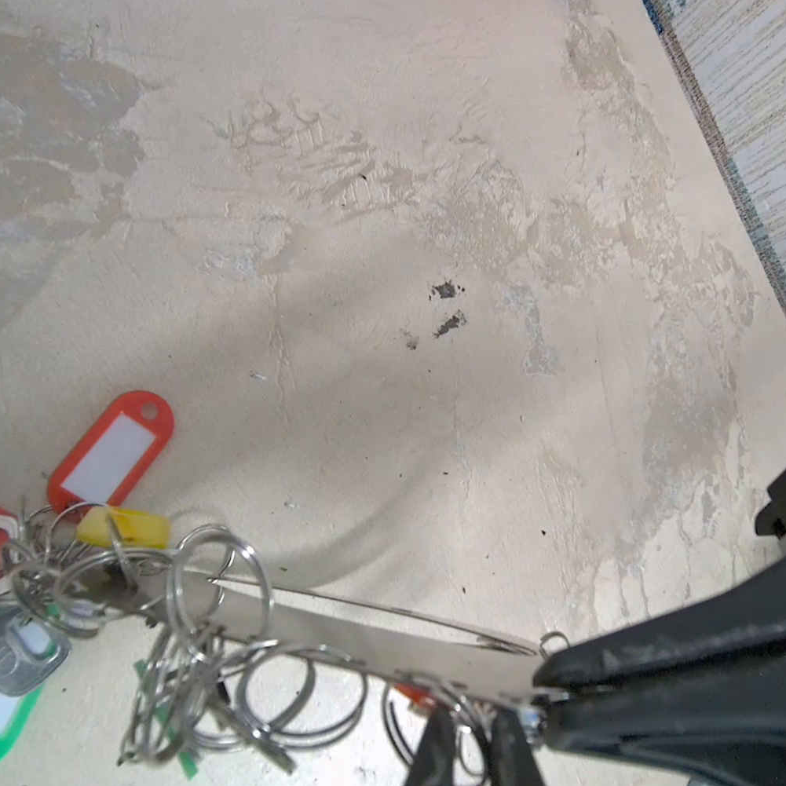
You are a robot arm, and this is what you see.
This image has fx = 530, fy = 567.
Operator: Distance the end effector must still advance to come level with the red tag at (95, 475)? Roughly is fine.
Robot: ~10 centimeters
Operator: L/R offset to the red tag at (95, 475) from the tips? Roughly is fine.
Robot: left: 13 centimeters
